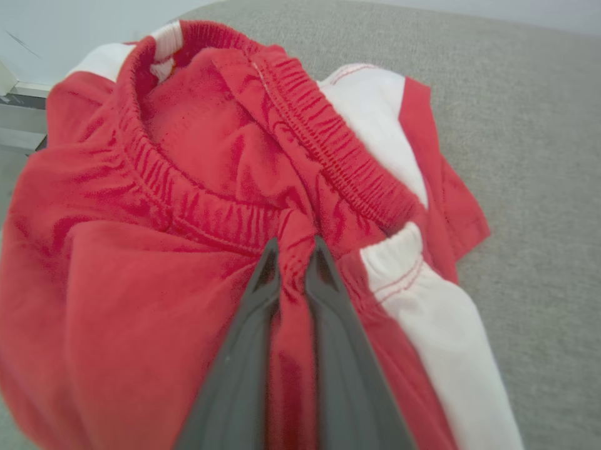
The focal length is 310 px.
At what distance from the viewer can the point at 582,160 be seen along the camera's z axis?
142mm

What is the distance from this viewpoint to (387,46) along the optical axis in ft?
0.641

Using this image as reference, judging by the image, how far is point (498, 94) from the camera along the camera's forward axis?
16.7 cm

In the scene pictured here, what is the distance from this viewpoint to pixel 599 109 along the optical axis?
0.527ft

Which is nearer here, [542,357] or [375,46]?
[542,357]

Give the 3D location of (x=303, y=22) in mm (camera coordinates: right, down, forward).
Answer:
(2, -144, 221)

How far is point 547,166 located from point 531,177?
11 mm

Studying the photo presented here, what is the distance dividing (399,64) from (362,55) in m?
0.023

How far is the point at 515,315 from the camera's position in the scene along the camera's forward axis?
4.27 inches

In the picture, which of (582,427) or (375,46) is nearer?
(582,427)

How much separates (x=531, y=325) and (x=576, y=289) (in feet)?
0.080

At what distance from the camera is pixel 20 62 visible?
0.553 metres

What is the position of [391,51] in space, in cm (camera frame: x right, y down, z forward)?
(5.6, -10.7, 19.2)

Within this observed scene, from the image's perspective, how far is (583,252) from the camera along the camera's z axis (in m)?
0.119

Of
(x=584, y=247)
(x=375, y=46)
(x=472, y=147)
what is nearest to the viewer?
(x=584, y=247)

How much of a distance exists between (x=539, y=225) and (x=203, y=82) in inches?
6.42

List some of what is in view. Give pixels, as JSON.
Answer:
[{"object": "shorts", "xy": [140, 269]}]

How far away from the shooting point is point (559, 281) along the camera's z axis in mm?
114
